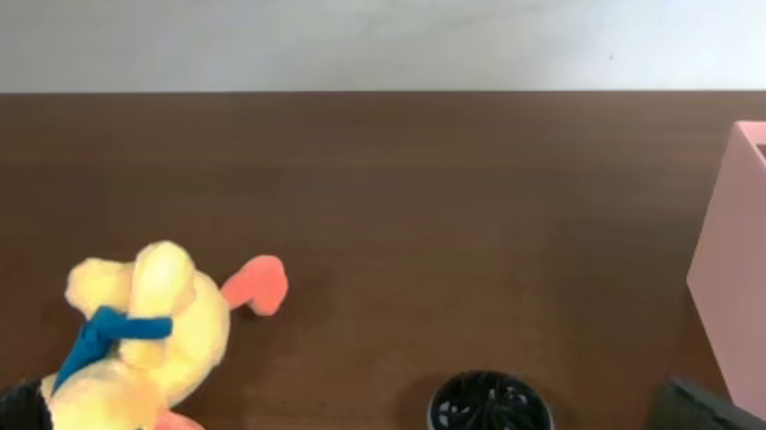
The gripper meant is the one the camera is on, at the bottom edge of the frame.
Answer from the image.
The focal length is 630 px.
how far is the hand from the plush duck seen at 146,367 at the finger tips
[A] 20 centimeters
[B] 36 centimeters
[A] 20 centimeters
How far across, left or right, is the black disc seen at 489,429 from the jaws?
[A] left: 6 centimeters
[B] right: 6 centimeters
[B] right: 6 centimeters
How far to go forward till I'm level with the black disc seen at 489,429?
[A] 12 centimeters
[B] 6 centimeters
[A] 12 centimeters
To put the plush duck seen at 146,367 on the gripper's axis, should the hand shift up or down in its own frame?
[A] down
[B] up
[A] down
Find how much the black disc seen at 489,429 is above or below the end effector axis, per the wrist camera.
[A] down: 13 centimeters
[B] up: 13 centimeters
[A] down: 13 centimeters
